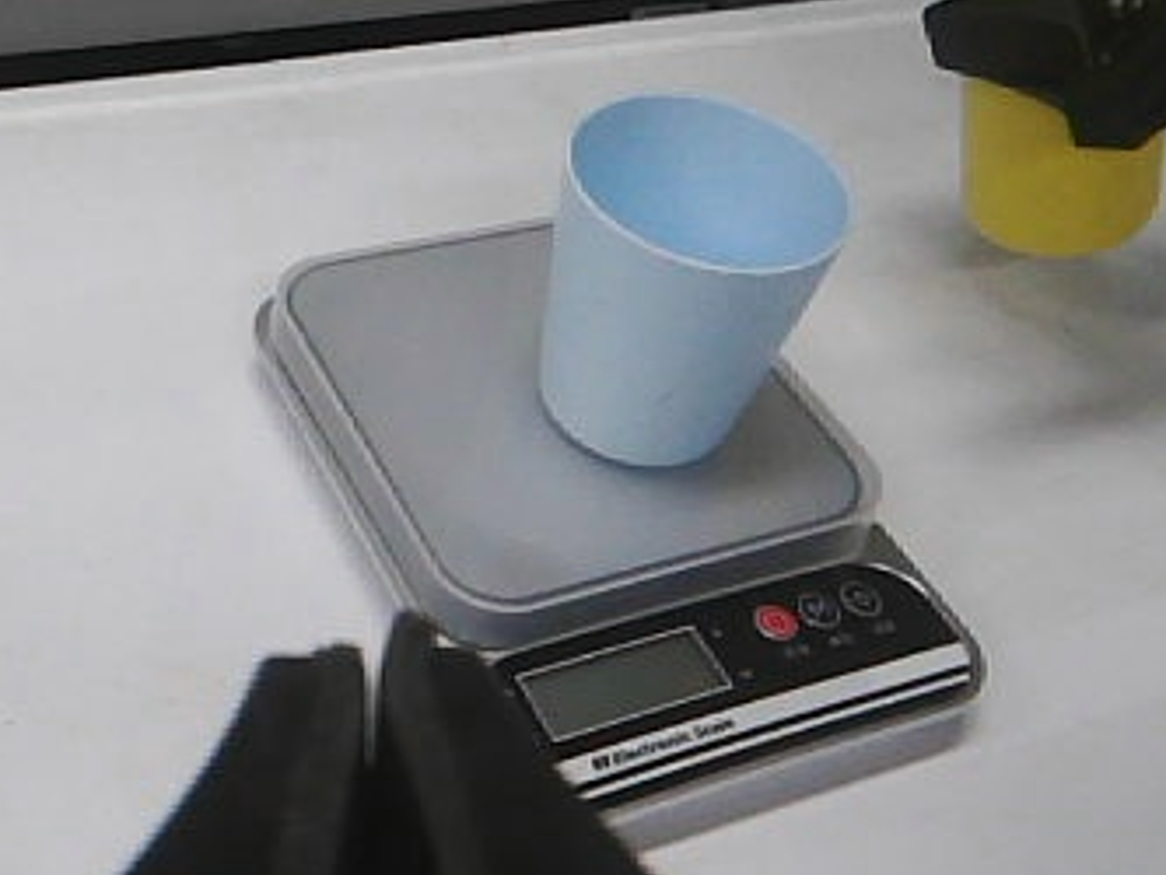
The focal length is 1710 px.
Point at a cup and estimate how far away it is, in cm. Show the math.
Position in the image: (702, 215)
Edges: (654, 462), (726, 102)
Size in pixels = sqrt((726 - 654)^2 + (462 - 102)^2) = 367 px
Actual size: about 10.0 cm
Depth = focal length * actual size / size in pixels = 1710 * 10.0 / 367 = 46.6 cm
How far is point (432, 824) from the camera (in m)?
0.10
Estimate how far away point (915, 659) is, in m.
0.46
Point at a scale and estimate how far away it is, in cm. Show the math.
Position in the image: (719, 638)
Edges: (376, 249), (863, 772)
Size in pixels = sqrt((863 - 376)^2 + (772 - 249)^2) = 715 px
Actual size: about 20.8 cm
Depth = focal length * actual size / size in pixels = 1710 * 20.8 / 715 = 49.7 cm
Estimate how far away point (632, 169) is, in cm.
47.0
